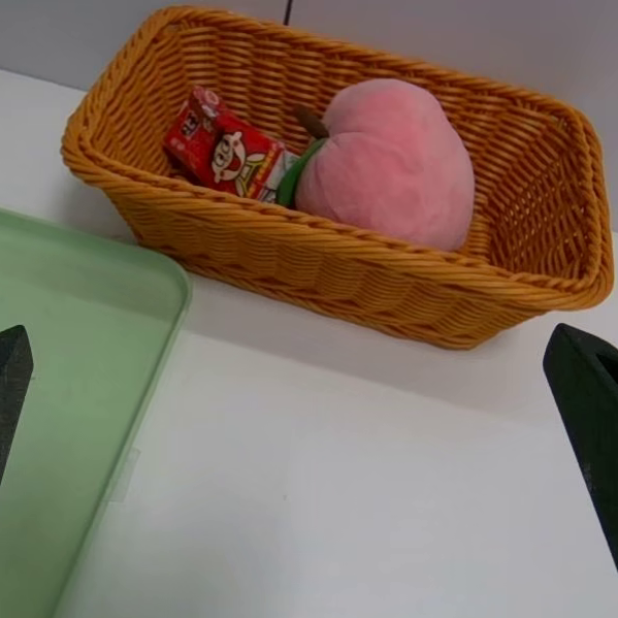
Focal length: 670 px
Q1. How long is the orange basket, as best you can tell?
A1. Approx. 29.0 centimeters

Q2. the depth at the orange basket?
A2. Approx. 35.4 centimeters

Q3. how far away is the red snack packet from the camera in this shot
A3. Approx. 40.4 centimeters

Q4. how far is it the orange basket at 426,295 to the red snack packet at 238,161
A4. Approx. 14.0 centimeters

